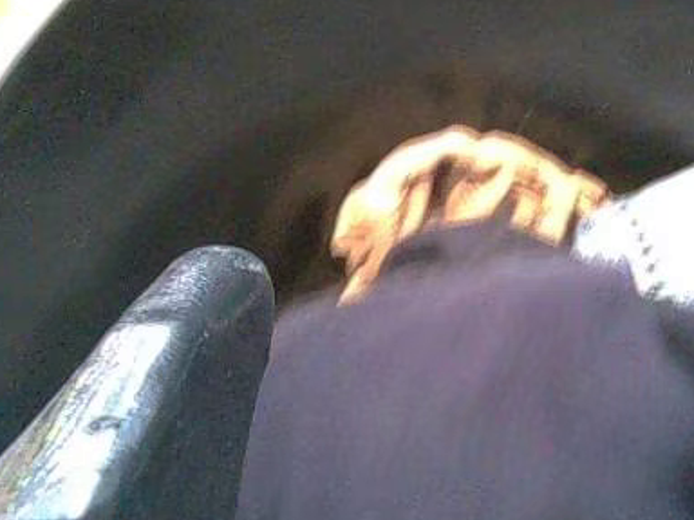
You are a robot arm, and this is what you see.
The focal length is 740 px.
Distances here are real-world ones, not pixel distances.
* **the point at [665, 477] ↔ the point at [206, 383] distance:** 74 millimetres.
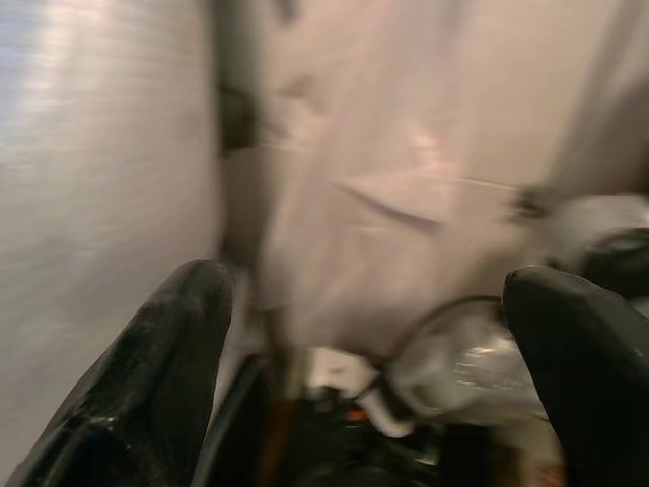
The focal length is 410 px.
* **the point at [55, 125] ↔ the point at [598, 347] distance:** 231 millimetres.
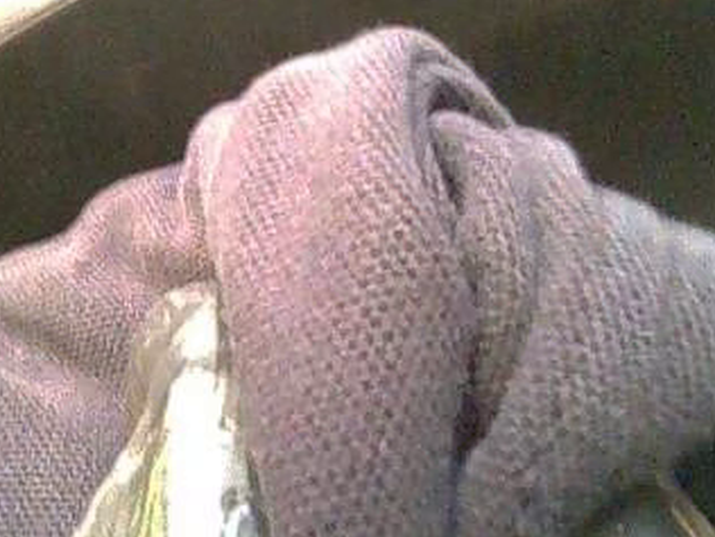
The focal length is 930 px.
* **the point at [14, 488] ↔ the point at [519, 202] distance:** 59 millimetres.
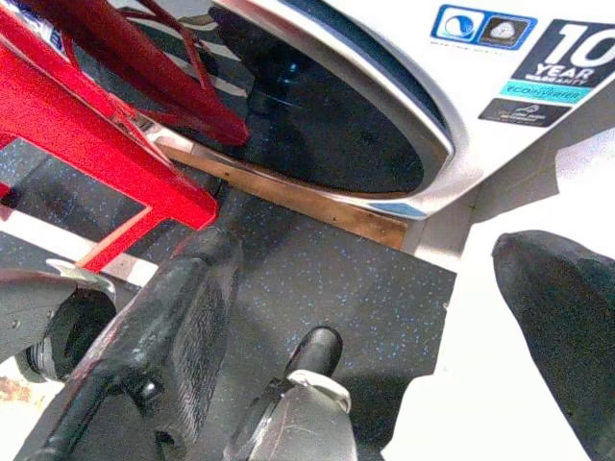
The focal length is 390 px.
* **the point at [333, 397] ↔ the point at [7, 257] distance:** 739 millimetres.
